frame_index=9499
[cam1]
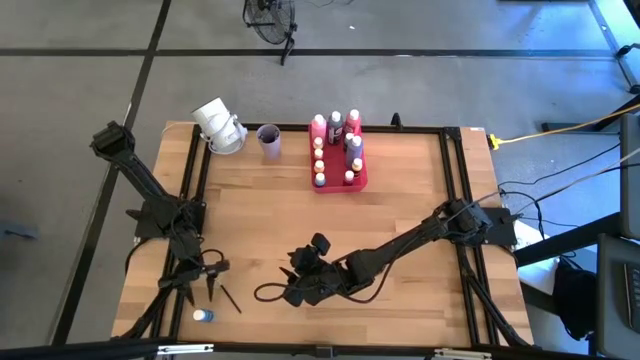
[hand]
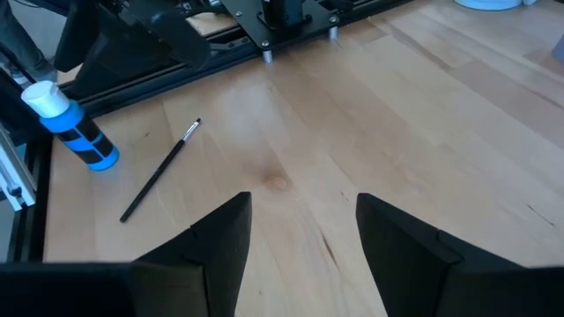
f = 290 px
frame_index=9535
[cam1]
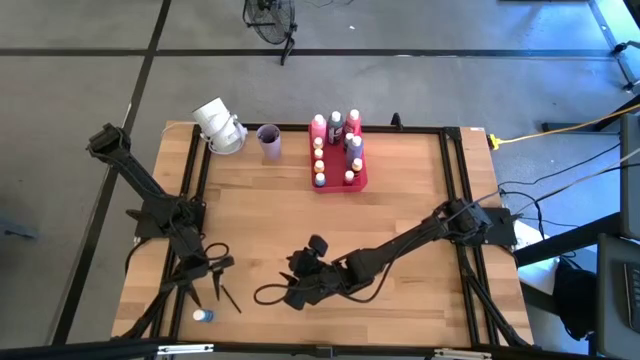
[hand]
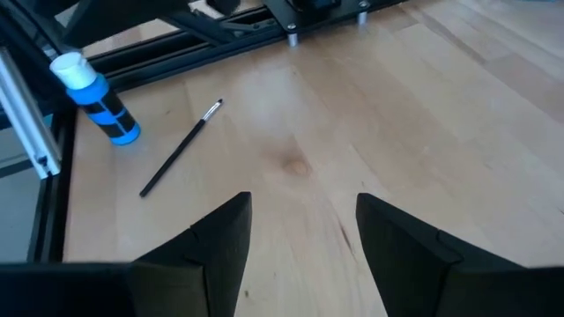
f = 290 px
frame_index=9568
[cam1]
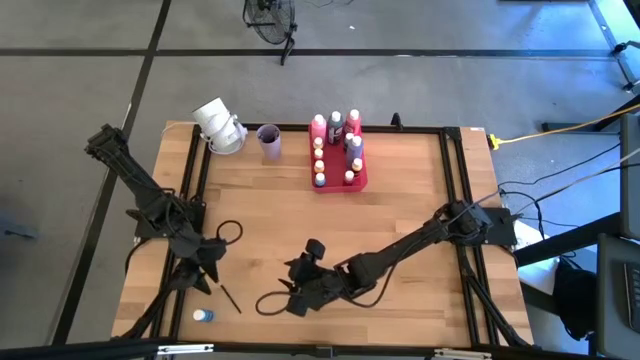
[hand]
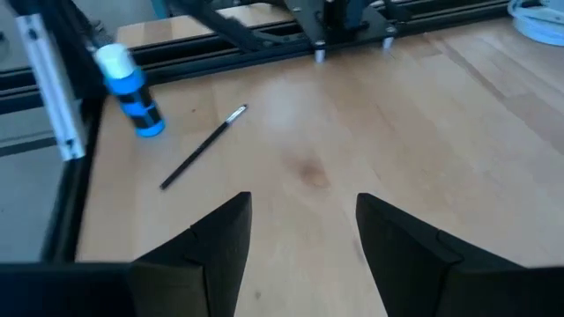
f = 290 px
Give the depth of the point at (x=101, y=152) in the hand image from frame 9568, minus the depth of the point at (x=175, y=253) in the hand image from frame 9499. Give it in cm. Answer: 25.6
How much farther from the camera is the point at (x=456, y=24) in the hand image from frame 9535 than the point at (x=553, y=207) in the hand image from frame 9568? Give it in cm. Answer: 12.6
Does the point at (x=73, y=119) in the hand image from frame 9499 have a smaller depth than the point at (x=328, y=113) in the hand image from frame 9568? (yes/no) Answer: Yes.
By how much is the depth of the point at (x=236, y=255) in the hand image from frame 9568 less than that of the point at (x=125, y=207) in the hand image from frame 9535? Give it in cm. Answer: 18.9
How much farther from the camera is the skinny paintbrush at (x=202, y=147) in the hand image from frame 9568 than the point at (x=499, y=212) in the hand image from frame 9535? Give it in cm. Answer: 8.1
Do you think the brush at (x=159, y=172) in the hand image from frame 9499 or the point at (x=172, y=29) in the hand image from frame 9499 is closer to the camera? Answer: point at (x=172, y=29) in the hand image from frame 9499
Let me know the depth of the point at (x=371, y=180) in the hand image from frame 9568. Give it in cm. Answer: 27.9
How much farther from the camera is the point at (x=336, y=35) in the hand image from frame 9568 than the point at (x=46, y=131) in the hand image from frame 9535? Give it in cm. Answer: 9.2
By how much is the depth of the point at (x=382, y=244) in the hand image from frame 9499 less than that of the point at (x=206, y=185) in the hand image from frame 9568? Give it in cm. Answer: 19.9
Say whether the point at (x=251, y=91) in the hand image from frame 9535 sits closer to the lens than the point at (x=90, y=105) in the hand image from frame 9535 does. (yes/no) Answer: No.
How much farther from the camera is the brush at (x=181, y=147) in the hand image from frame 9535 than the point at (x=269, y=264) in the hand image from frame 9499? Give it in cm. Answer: 7.1
